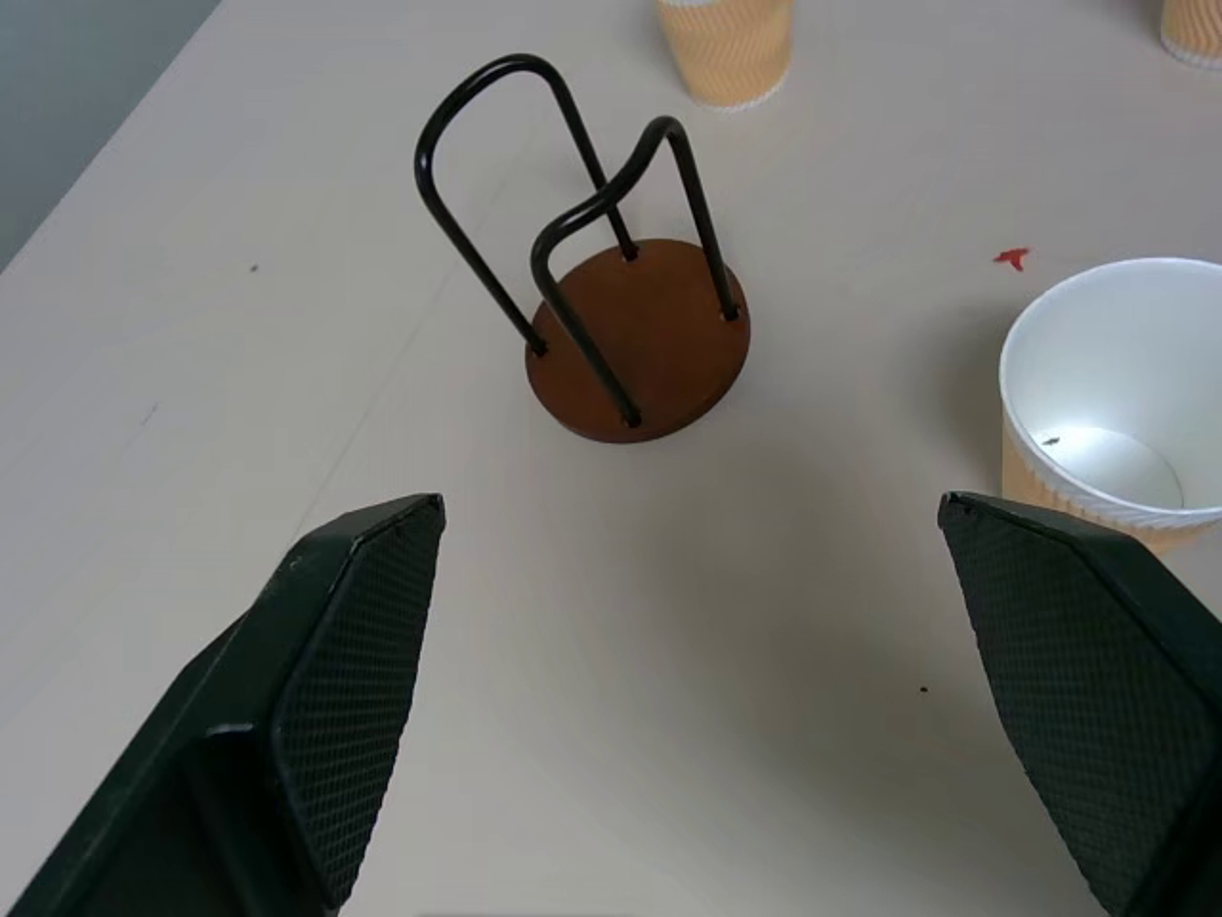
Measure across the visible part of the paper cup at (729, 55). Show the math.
Physical size ≈ 5.6 cm
Edge pixels: (674, 55), (789, 55)
Size in the image = 789 - 674 = 115 px
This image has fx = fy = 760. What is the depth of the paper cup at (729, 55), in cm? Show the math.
Distance = focal length · physical size / size in the image = 760 · 5.6 / 115 = 37.0 cm
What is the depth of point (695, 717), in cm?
27.0
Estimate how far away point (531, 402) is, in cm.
35.0
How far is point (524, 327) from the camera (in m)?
0.339
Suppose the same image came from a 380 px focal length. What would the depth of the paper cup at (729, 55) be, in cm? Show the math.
Distance = focal length · physical size / size in the image = 380 · 5.6 / 115 = 18.5 cm
